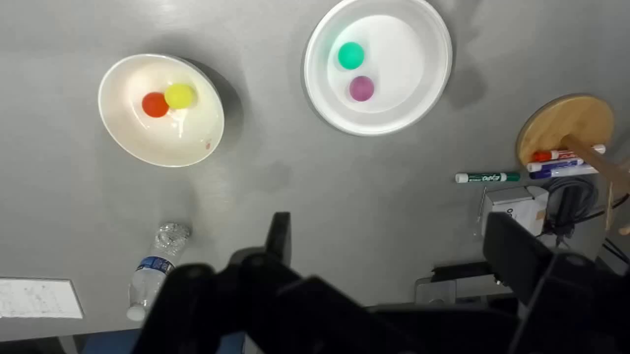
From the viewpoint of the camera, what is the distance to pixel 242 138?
633 mm

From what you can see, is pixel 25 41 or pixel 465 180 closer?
pixel 25 41

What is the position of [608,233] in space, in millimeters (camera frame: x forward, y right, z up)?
(797, 642, -121)

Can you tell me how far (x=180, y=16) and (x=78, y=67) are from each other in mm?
184

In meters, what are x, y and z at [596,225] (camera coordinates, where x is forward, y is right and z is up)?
(0.781, 0.604, -0.101)

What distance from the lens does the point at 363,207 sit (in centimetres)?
72.8

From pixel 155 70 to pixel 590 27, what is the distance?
0.660 m

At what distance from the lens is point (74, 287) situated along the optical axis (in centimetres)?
82.3

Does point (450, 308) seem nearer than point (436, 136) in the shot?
Yes

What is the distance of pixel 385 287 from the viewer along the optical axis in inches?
34.05

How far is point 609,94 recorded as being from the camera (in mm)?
612

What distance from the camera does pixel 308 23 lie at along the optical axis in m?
0.535

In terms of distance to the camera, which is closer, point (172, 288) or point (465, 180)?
point (172, 288)

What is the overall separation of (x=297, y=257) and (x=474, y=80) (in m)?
0.496

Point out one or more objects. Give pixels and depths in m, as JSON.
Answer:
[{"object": "plate", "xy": [401, 73], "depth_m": 0.575}, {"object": "teal ball", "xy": [351, 55], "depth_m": 0.529}, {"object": "bowl", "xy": [157, 143], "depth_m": 0.584}, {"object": "yellow ball", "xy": [179, 96], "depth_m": 0.535}, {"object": "orange ball", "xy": [155, 104], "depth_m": 0.549}]

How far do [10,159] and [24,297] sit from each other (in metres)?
0.384

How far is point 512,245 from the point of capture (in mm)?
136

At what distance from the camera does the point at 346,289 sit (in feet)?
2.829
